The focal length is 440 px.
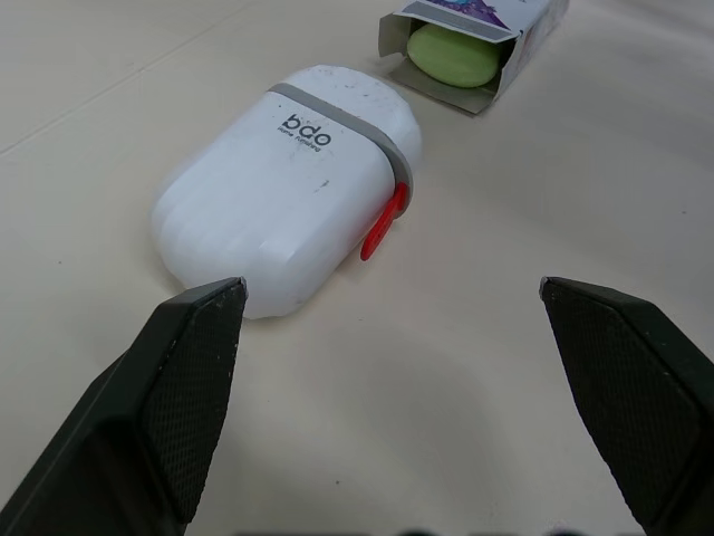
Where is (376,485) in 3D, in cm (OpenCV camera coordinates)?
(0.5, 6.2, 12.3)

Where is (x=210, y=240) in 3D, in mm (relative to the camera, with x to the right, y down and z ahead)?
(-47, -9, 136)

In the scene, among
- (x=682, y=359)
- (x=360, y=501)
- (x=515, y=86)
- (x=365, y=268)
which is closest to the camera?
(x=682, y=359)

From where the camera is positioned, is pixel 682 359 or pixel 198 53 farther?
pixel 198 53

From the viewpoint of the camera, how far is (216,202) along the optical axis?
14.2 cm

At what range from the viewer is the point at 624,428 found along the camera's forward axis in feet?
0.236

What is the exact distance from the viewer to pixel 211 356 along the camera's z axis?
0.258 feet

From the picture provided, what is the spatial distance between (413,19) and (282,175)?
13.9 cm

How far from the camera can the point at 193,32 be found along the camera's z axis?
24.4 cm

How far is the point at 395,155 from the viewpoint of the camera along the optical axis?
160 mm

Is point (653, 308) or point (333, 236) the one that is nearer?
point (653, 308)

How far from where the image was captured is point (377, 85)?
0.178 metres

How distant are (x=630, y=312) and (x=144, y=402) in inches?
3.05

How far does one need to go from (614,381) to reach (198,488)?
7.3 cm

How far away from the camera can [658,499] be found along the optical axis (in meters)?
0.065

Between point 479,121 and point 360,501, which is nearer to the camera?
point 360,501

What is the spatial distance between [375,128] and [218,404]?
0.116 metres

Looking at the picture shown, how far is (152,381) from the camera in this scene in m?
0.060

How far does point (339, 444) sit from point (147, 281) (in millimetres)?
95

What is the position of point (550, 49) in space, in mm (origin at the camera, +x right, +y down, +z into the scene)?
(118, -135, 266)

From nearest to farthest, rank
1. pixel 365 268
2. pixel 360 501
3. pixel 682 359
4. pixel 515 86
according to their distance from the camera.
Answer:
pixel 682 359, pixel 360 501, pixel 365 268, pixel 515 86

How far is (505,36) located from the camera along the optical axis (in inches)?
7.91

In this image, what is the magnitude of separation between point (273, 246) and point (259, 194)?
0.79 inches
